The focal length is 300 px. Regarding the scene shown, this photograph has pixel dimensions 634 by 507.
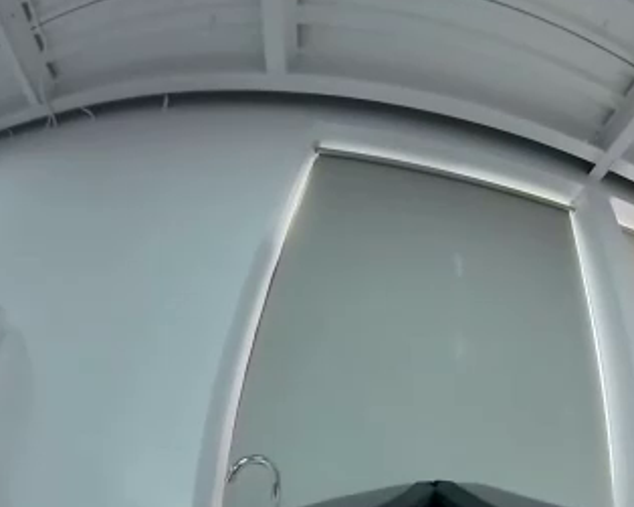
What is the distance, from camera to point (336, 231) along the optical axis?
1.430 meters

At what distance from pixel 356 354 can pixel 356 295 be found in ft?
0.814

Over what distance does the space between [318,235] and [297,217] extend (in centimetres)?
14.8

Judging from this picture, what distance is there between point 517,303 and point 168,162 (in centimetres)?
178.1

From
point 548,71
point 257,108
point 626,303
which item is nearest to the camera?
point 626,303

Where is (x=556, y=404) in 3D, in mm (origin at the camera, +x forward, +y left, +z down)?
(829, -910, 567)

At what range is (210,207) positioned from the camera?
53.02 inches

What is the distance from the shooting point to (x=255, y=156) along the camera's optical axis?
152.8 cm

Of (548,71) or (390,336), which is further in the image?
(548,71)

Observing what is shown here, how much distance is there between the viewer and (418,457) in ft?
2.685

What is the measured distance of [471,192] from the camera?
5.085 feet

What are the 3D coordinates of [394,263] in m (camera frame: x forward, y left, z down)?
(1.298, -0.326, 0.037)

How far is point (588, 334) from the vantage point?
3.236ft

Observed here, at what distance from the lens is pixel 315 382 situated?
1.028m

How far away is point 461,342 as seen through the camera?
104.8 cm

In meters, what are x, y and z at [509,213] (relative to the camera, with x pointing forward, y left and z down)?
(1.453, -1.005, -0.270)

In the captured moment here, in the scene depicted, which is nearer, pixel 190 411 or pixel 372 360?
pixel 190 411

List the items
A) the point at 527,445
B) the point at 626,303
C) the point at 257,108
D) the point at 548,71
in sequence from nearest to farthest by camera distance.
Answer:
the point at 527,445
the point at 626,303
the point at 548,71
the point at 257,108

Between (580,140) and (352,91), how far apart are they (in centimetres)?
128.2

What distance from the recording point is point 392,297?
1.199 m

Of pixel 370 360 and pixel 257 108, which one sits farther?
pixel 257 108

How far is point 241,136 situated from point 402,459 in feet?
5.372

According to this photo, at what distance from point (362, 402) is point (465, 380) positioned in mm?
398
